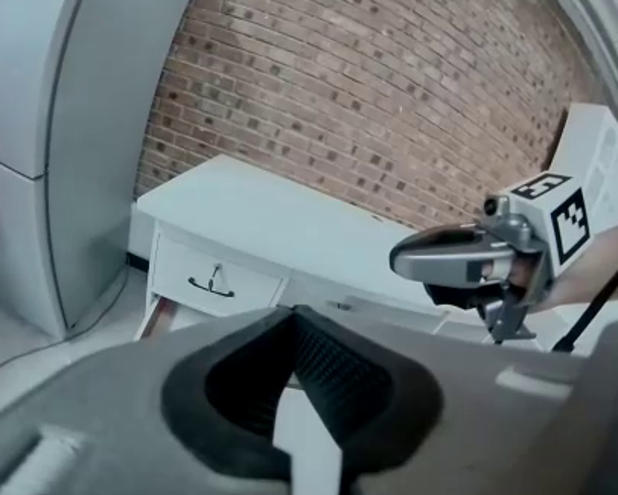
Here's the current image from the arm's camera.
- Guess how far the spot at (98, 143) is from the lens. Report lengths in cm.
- about 50.0 cm
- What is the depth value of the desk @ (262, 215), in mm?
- about 583 mm
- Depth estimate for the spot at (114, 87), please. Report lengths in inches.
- about 17.4 in
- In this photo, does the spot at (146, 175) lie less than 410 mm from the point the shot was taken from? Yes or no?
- no
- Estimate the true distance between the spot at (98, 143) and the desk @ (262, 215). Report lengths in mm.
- about 580 mm
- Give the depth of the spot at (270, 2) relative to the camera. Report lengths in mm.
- about 584 mm
